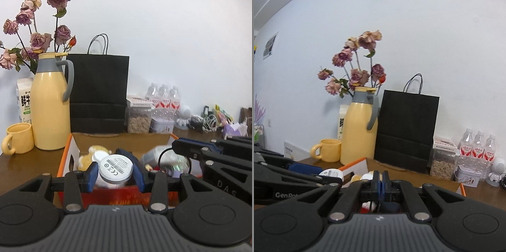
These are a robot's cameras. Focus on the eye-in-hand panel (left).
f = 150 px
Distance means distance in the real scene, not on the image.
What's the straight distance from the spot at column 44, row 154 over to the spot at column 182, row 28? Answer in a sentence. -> distance from the spot at column 44, row 154 to the spot at column 182, row 28 is roughly 91.1 centimeters
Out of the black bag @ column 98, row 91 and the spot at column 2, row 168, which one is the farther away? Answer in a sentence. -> Comparing how far the black bag @ column 98, row 91 and the spot at column 2, row 168 are from the camera, the farther is the black bag @ column 98, row 91.
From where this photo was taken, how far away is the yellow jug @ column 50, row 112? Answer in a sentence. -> The distance from the camera to the yellow jug @ column 50, row 112 is 39.7 centimeters.
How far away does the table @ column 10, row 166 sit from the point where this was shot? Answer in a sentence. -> The table @ column 10, row 166 lies at roughly 30.8 centimeters from the camera.
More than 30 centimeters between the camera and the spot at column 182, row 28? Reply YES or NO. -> YES
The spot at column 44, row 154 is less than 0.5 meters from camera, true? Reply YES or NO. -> YES
